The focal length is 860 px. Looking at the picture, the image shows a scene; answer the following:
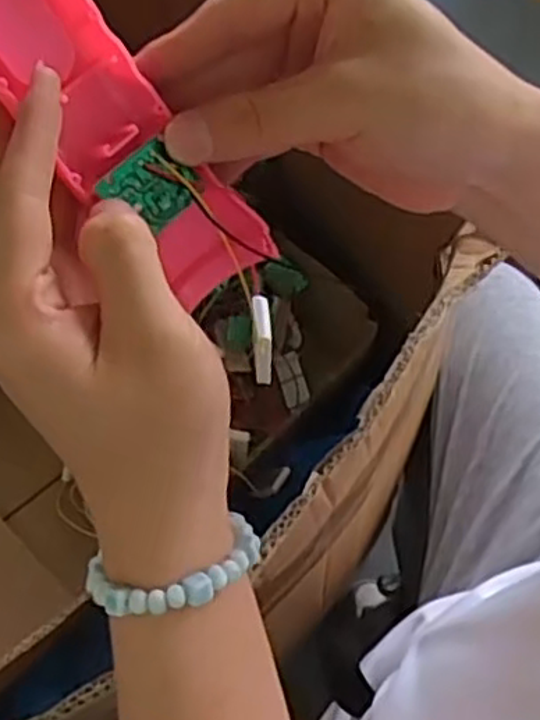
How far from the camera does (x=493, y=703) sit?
30.3 cm

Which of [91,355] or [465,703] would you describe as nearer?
[91,355]

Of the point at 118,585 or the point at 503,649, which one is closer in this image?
the point at 118,585

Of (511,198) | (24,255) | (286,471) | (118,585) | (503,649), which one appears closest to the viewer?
(24,255)

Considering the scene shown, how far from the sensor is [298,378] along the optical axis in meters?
0.711

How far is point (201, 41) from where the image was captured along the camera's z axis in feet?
0.915

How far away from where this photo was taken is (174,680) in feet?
0.883

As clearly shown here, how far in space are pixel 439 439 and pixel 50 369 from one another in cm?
49.0

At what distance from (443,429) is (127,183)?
0.460 meters

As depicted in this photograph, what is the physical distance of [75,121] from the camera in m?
0.277

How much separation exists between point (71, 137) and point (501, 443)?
0.453 metres

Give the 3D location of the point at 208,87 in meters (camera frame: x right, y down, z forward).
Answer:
(-0.022, -0.095, 0.294)

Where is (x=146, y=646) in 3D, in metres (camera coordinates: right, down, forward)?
(-0.039, 0.090, 0.273)

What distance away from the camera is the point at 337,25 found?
0.886ft

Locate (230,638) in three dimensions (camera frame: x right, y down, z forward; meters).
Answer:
(-0.013, 0.091, 0.286)

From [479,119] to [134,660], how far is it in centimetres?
20.3

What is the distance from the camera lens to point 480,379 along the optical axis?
67.7cm

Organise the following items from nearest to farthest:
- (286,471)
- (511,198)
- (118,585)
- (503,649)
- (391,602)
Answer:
1. (118,585)
2. (511,198)
3. (503,649)
4. (286,471)
5. (391,602)

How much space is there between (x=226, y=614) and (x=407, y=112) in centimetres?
17.3

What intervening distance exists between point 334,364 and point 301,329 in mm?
43

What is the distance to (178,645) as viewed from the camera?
0.890ft

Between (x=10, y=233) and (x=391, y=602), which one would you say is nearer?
(x=10, y=233)

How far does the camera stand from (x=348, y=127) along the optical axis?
0.270 meters
